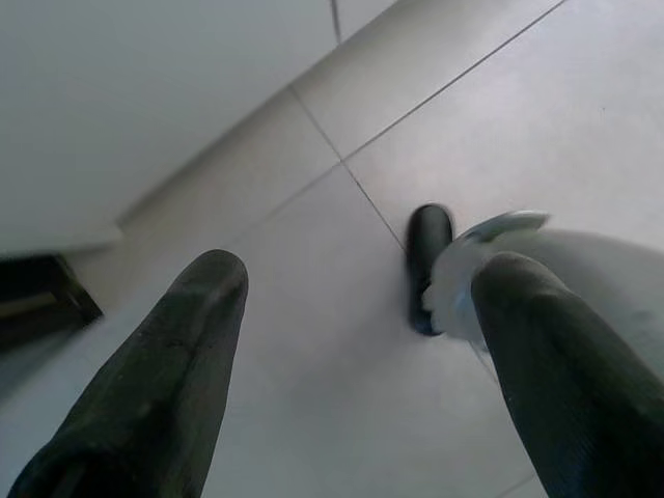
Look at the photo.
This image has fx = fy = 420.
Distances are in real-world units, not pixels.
The distance from pixel x=213, y=234 to pixel x=580, y=112 is 568 mm.
Looking through the camera, pixel x=319, y=230 is about 640 mm away.
Out of pixel x=641, y=36 and pixel x=587, y=387, closest to the camera is pixel x=587, y=387.
In this image, the depth of pixel x=213, y=234 is roughly 656 mm.
Pixel x=587, y=387 lies at a distance from pixel x=641, y=36 of about 721 mm.
The depth of pixel x=251, y=118 is 637 mm.
The distance from the camera to pixel x=580, y=112 comes out to 597 mm.
